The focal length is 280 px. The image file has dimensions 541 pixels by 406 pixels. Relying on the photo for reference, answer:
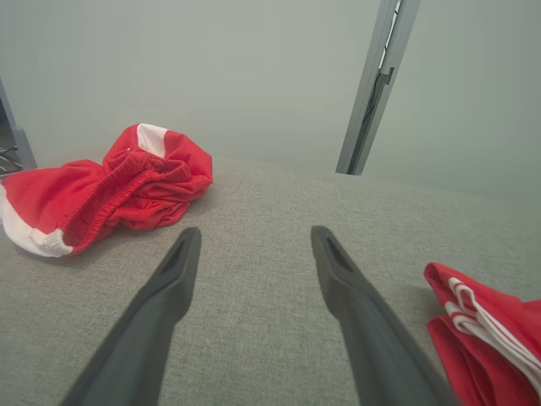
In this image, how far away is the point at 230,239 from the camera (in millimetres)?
259

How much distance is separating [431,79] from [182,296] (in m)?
0.708

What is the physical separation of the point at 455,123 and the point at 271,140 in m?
0.422

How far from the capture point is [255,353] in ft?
0.573

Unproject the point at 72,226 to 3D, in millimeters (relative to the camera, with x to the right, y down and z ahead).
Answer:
(-154, 18, 209)

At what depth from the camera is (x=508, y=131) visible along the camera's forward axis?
2.084ft

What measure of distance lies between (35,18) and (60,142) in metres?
0.313

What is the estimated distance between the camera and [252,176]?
389 millimetres

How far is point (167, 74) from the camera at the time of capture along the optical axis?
0.657m

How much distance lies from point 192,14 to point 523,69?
69.6 cm

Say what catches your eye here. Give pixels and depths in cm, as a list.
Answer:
- folded garment (509, 321): 16.8 cm

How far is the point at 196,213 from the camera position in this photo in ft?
0.945

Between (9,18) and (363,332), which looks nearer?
(363,332)

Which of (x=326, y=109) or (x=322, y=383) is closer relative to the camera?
(x=322, y=383)

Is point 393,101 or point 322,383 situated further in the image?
point 393,101

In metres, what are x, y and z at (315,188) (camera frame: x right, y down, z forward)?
(0.060, -0.019, 0.375)

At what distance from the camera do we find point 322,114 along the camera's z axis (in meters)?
0.664

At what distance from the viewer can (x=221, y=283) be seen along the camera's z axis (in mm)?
216
